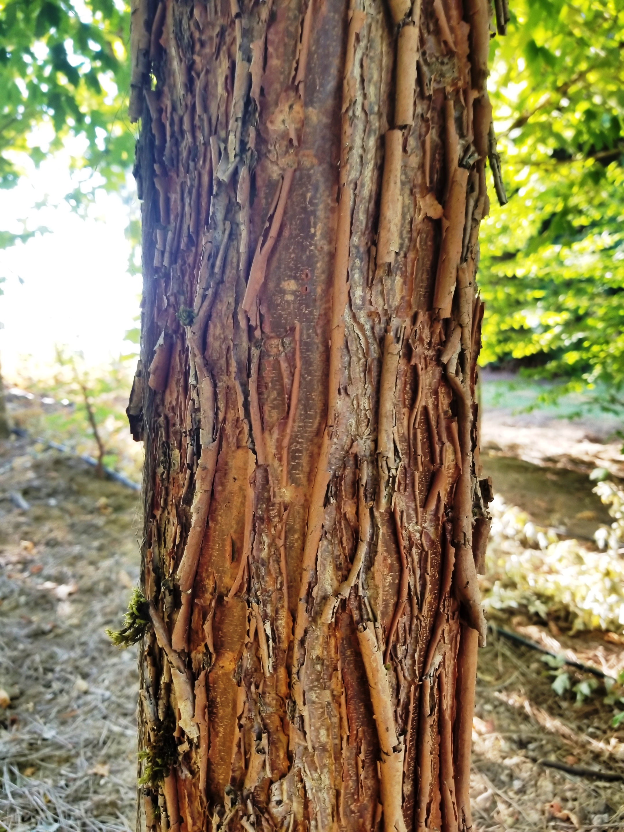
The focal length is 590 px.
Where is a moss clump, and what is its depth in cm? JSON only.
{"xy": [160, 753], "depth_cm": 35.4}
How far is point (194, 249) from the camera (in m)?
0.320
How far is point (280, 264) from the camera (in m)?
0.304
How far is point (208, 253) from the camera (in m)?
0.310
